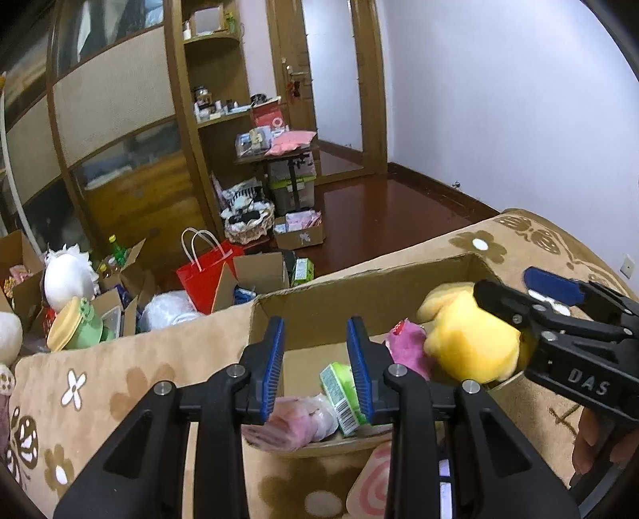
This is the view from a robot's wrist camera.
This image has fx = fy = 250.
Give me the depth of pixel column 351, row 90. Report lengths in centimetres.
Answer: 160.9
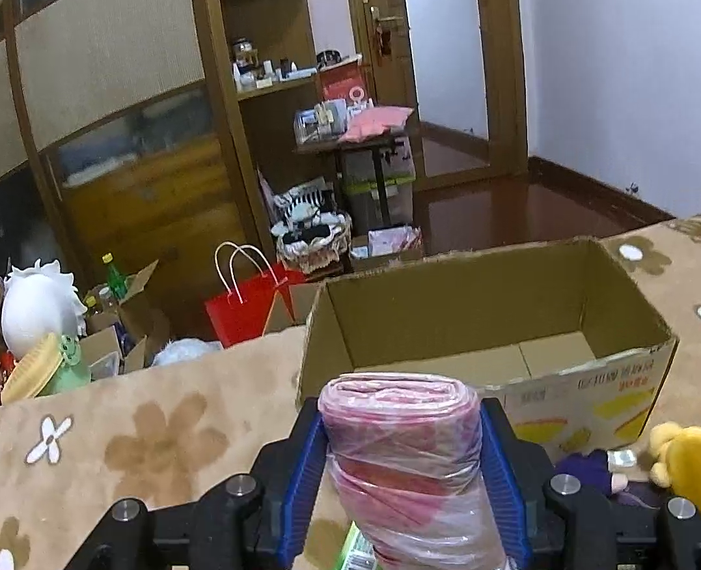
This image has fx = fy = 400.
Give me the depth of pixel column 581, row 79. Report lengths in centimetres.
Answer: 150.8
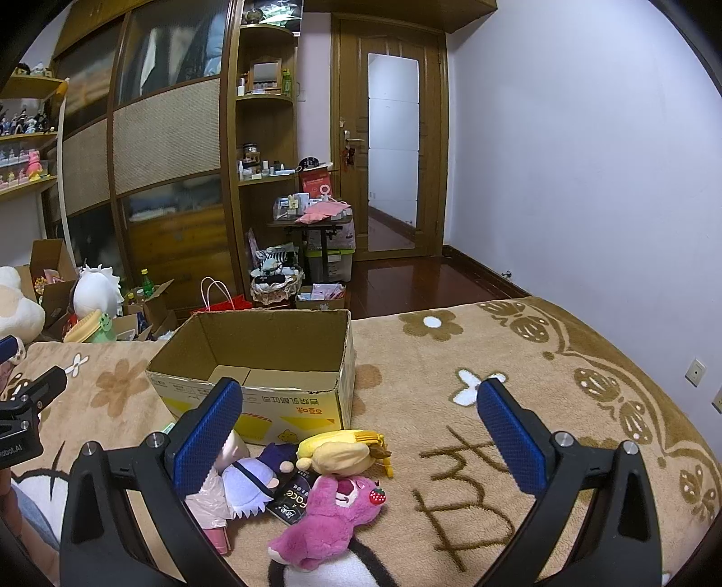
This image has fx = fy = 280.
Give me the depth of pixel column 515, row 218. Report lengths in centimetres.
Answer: 145.4
